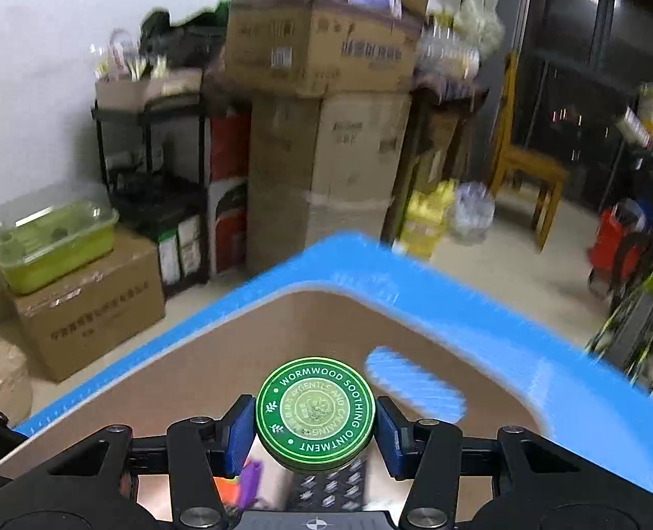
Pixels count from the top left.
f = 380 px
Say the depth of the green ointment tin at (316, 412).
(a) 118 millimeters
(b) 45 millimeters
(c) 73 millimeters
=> (a) 118 millimeters
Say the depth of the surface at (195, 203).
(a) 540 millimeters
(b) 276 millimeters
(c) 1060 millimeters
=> (c) 1060 millimeters
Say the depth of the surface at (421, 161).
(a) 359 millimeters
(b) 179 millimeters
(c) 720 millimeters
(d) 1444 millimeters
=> (d) 1444 millimeters
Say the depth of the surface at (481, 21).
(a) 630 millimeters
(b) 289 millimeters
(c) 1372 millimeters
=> (c) 1372 millimeters
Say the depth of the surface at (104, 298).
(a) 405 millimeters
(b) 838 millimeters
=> (b) 838 millimeters
